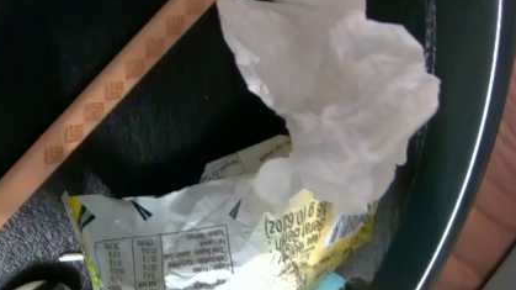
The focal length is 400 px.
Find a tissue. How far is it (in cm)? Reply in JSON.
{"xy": [330, 64], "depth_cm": 8.5}
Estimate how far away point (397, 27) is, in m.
0.08
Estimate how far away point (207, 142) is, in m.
0.12
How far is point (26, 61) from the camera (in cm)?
9.1
